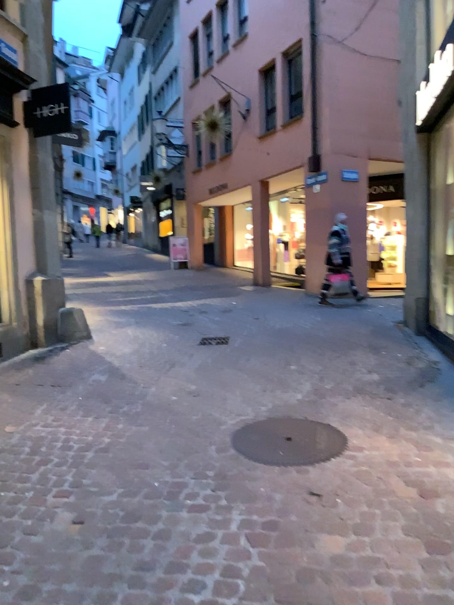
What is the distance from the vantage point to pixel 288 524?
7.20 ft

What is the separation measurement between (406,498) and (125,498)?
1345 mm

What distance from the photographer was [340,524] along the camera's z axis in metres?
2.16

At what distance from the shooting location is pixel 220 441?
3.12 meters

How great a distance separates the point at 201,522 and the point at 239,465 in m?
0.57

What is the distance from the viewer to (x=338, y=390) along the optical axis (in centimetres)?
397

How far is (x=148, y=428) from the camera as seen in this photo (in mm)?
3391

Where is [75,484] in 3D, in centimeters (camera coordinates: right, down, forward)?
(-79, 100, 266)

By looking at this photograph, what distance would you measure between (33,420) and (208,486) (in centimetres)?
165

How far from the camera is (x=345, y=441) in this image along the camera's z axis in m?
3.00

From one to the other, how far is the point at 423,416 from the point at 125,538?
212 cm

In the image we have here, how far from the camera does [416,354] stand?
16.2 feet

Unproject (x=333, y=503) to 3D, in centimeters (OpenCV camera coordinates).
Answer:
(50, 96, 234)

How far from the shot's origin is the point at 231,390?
4094mm

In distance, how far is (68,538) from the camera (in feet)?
7.17

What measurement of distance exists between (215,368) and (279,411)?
1.15 metres

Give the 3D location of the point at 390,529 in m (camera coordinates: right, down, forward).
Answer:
(0.69, 0.98, 2.10)
